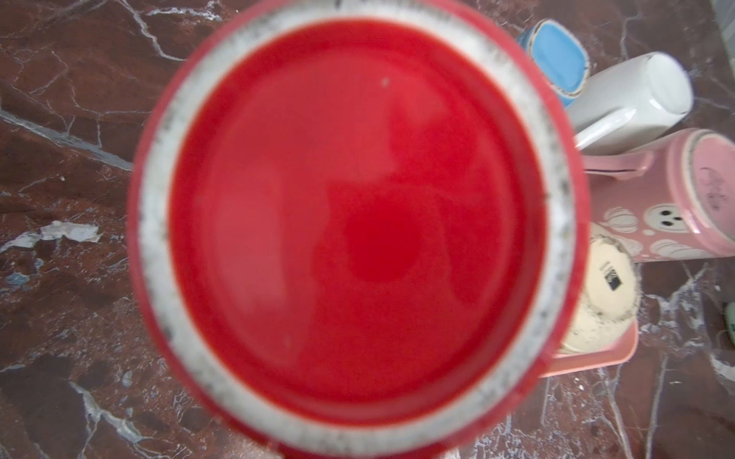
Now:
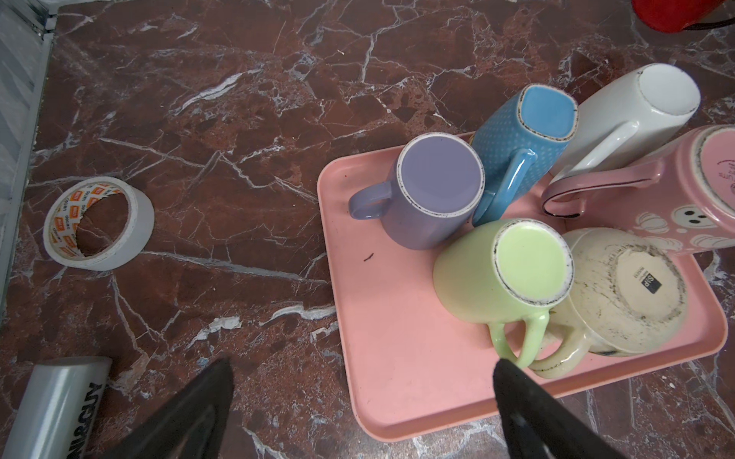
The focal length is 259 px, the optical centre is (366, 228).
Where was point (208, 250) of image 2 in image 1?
[63, 120]
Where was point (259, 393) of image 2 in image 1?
[109, 338]
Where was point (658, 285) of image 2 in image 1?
[619, 283]
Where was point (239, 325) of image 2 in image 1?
[95, 238]
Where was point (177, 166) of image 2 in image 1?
out of view
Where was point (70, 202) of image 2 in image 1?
out of view
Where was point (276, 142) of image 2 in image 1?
[210, 8]
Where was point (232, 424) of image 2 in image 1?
[51, 377]
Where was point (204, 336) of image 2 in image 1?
[30, 243]
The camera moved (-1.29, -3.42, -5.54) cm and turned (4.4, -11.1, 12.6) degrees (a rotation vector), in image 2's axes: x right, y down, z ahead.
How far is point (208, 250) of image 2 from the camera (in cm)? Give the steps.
Same point in image 1: (63, 120)
Lens distortion: small
Corrected for the turn = (63, 120) rotated by (-4.4, 11.1, -12.6) degrees = (154, 209)
Disparity in x = 154 − 208 = -54 px
Pixels from centre = 154 − 366 = -212 px
Depth = (focal length × move right − pixels from centre × move ahead) ÷ disparity = (259 × (-1.29) − (-212) × (-5.54)) ÷ (-54) = (-334.11 − 1174.48) ÷ (-54) = -1508.59 ÷ (-54) = 27.9 cm
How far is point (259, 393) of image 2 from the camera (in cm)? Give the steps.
Same point in image 1: (109, 338)
Lens distortion: small, but non-square pixels can throw off triangulation
Estimated depth ≈ 24.7 cm
